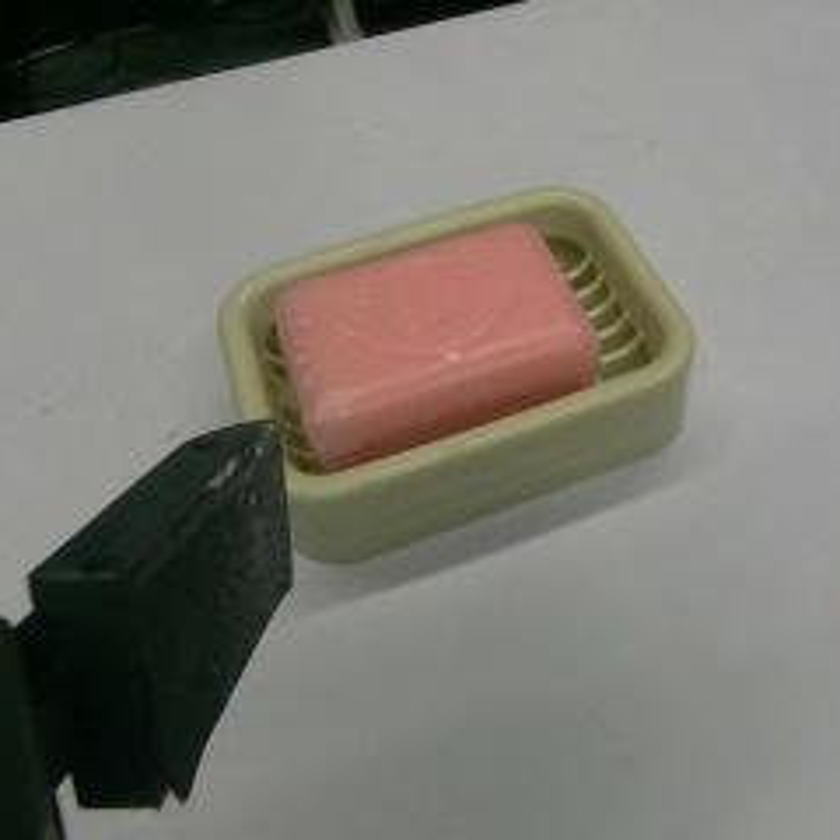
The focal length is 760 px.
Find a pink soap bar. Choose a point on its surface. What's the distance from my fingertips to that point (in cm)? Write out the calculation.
Where the fingertips would meet: at (572, 470), depth ≈ 11.4 cm
Pink soap bar: at (439, 337), depth ≈ 19.1 cm
Ahead = object depth − fingertip depth = 19.1 − 11.4 = 7.7 cm
Right of the fingertips ≈ -2.7 cm
Down from the fingertips ≈ -2.8 cm
Total distance = √(ahead² + right² + down²) = √(7.7² + (-2.7)² + (-2.8)²) = 8.6 cm
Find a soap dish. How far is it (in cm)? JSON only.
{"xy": [376, 505], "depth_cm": 18.9}
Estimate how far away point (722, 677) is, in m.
0.186
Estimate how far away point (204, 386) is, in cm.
24.0
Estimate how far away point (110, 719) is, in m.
0.065
